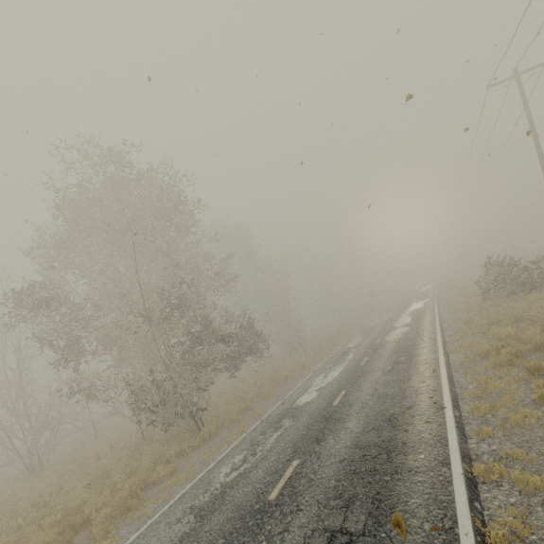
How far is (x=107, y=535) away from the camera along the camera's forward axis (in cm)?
773

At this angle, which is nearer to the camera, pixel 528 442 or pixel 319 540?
pixel 319 540

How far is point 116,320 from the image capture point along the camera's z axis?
16853mm

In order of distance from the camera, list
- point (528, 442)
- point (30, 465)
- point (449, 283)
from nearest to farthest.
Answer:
point (528, 442) < point (30, 465) < point (449, 283)

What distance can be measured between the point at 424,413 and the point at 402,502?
3.39m

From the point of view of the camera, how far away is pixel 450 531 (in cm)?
418

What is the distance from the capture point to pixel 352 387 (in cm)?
1207

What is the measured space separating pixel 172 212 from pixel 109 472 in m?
12.7

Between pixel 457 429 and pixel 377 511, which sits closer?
pixel 377 511

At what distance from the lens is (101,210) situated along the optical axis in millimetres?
17209

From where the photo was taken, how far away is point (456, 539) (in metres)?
4.02

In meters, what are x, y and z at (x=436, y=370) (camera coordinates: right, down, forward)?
(5.86, 3.54, 10.83)

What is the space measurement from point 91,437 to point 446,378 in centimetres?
2781

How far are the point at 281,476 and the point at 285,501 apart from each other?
42.8 inches

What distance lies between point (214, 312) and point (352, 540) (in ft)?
46.1

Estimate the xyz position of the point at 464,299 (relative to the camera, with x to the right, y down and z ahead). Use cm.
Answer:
(1496, 222, 2396)

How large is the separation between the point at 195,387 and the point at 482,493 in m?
11.8

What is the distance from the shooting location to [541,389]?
7.10 m

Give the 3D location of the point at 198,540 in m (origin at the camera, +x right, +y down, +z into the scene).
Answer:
(-1.47, 5.36, 5.80)

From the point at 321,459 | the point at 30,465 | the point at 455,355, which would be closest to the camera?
the point at 321,459

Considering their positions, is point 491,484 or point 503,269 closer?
point 491,484

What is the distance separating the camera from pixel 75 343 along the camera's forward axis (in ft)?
50.3

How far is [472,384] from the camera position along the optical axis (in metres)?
8.84
